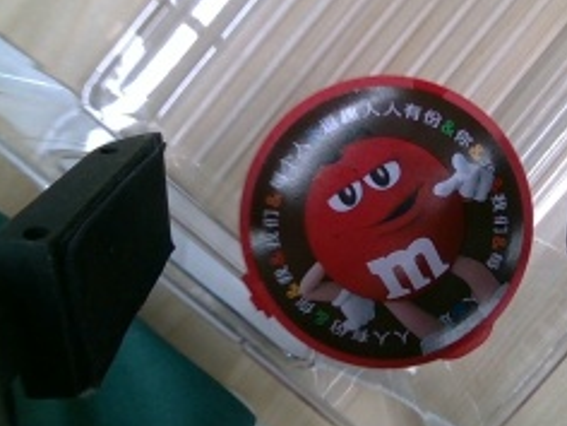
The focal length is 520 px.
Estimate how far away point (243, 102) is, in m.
0.19
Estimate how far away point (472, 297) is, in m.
0.11
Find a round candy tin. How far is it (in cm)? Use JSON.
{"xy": [388, 203], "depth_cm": 9.5}
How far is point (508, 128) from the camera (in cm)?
19.3
